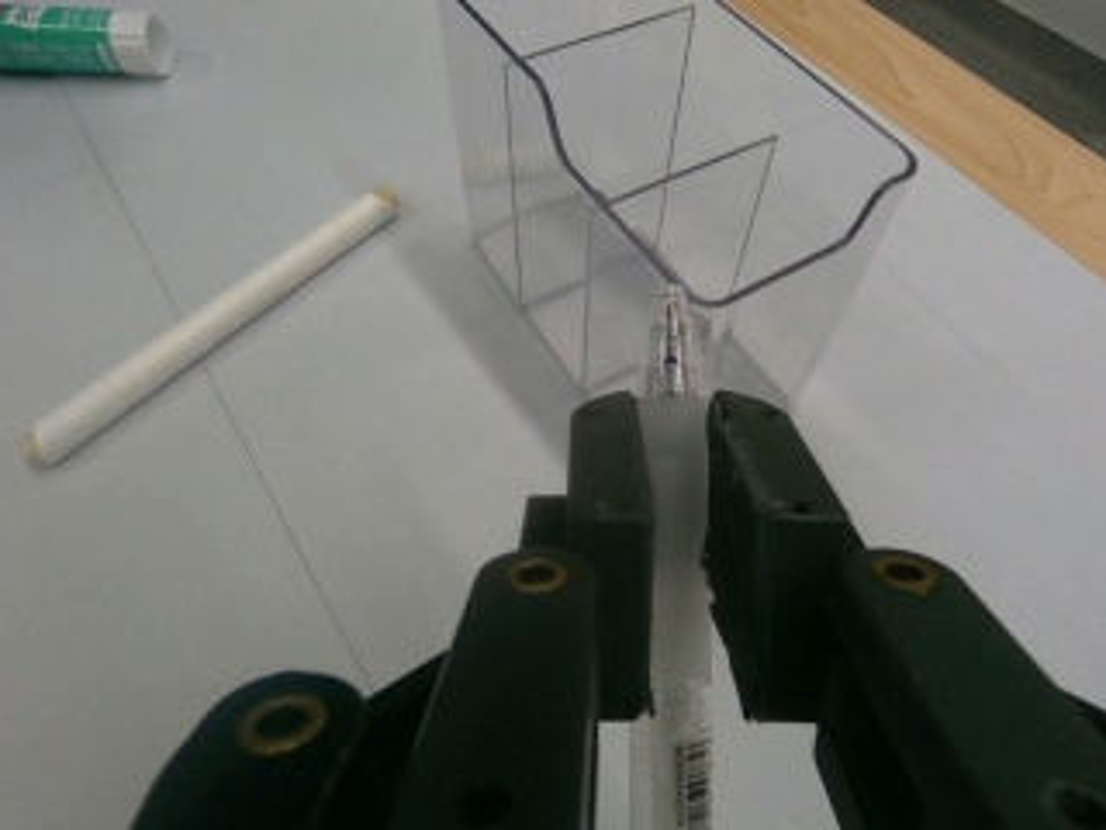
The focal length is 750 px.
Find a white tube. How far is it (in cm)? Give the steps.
Pixel: (105, 399)
Endpoints: (27, 456), (392, 195)
Apparent size = sqrt((392 - 27)^2 + (456 - 195)^2) = 449 px
True size: about 14.3 cm
Depth = focal length * true size / apparent size = 750 * 14.3 / 449 = 23.9 cm
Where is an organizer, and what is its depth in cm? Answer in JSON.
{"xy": [616, 133], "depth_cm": 22.9}
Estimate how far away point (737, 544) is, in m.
0.086
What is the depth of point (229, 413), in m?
0.237
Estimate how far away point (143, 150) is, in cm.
30.1
